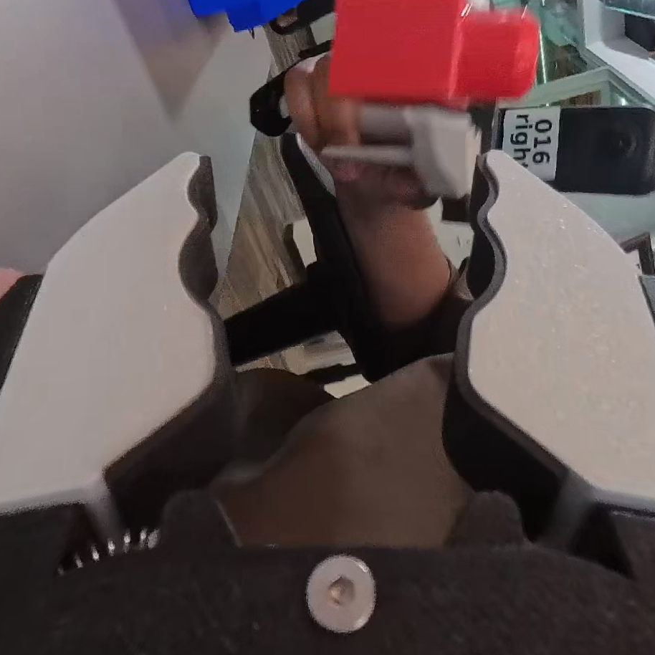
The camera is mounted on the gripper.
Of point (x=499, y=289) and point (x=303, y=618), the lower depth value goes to point (x=303, y=618).
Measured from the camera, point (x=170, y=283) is four inches away.
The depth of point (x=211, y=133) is sixteen inches.
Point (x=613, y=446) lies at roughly three inches from the camera.
